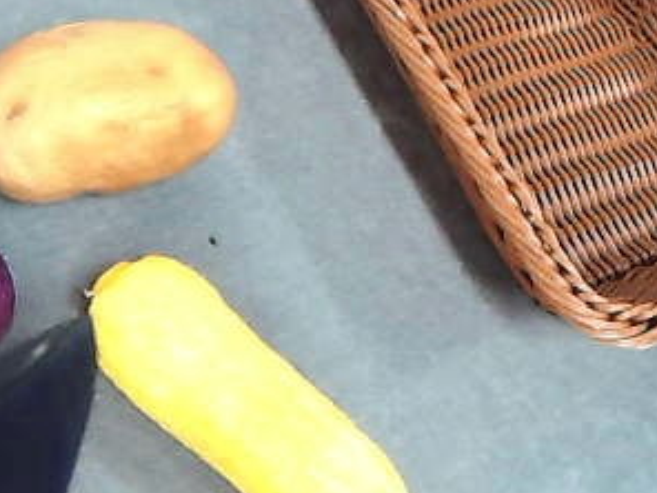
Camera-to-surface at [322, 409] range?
~34.3 centimetres
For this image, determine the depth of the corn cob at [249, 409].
~33.4 centimetres
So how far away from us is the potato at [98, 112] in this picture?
~35.4 centimetres
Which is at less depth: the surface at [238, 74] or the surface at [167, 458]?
The surface at [167, 458]
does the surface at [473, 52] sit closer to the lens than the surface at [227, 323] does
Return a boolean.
False
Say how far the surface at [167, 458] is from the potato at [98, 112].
~12.0 centimetres
